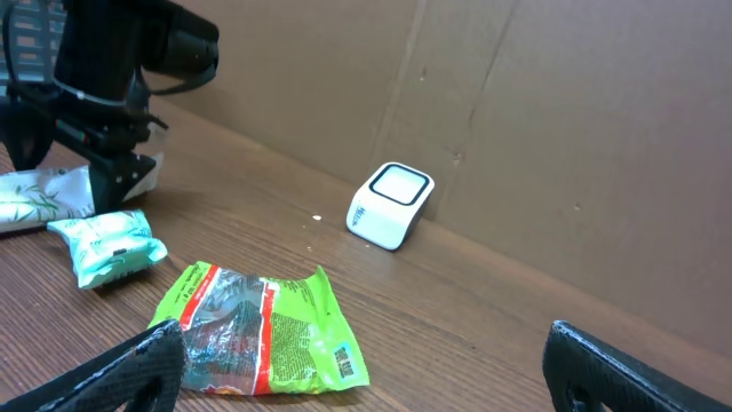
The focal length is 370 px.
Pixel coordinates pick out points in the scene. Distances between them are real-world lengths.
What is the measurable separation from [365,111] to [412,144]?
4.23 inches

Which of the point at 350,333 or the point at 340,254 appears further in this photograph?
the point at 340,254

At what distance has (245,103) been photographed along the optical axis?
803mm

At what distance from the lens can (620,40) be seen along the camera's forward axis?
48.3cm

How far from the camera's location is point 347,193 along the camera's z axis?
0.668m

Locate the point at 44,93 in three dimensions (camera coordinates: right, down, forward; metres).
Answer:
(-0.294, -0.103, 0.339)

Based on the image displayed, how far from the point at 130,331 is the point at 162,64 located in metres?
0.243

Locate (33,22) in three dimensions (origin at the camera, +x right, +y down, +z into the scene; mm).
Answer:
(-431, -239, 482)

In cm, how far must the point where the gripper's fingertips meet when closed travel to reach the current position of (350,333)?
24.3

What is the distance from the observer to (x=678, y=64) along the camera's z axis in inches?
18.17

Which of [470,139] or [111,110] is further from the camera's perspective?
[470,139]

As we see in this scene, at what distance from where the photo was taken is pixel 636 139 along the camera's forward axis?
49.8 cm

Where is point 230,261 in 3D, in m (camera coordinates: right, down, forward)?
(-0.148, 0.064, 0.414)

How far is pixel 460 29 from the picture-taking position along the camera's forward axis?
570mm

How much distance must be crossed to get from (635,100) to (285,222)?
1.642ft

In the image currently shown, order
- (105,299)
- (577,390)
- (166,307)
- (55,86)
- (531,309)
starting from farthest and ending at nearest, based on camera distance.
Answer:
(531,309) > (55,86) > (105,299) > (166,307) > (577,390)

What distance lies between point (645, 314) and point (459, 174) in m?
0.341

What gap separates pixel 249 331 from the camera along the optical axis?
0.287 m

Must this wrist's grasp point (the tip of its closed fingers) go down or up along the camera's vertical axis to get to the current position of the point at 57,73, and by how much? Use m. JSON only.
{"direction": "up", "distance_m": 0.151}

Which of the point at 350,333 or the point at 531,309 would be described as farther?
the point at 531,309

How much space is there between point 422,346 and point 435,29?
1.562 ft

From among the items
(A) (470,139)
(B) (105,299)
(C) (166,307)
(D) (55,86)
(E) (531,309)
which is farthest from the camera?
(A) (470,139)

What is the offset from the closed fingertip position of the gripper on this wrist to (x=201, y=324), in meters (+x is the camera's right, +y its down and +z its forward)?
(-0.125, 0.058, 0.192)

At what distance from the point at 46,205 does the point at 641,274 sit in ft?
2.446

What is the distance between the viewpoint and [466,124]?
0.598 meters

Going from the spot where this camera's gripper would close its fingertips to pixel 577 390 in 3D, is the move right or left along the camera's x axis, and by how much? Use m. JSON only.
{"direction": "right", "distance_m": 0.048}

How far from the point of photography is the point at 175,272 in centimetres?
37.4
